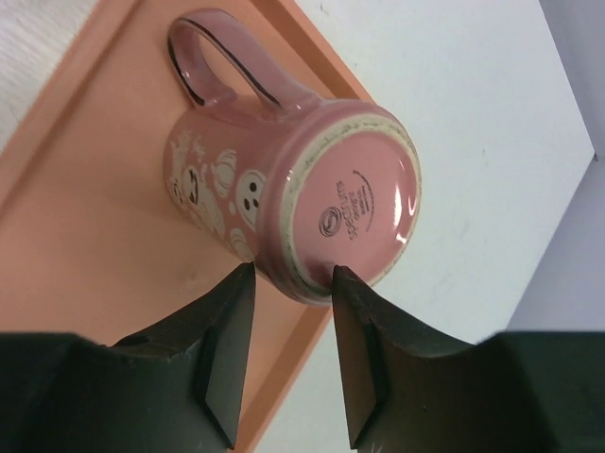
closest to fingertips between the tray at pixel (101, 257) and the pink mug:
The pink mug
